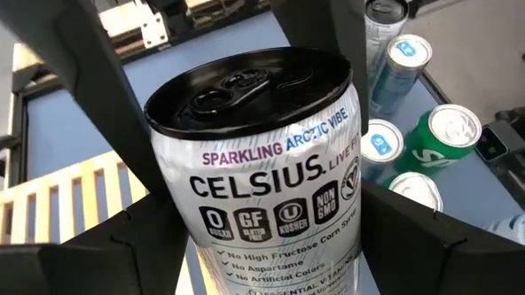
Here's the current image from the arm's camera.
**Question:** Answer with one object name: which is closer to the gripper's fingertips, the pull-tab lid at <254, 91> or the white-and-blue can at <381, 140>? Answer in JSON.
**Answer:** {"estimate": "pull-tab lid"}

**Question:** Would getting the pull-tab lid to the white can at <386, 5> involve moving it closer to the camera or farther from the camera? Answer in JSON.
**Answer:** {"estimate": "farther"}

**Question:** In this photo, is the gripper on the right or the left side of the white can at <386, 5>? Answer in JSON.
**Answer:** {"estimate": "left"}

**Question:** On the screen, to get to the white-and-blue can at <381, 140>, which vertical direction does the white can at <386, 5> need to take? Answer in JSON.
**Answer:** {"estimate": "down"}

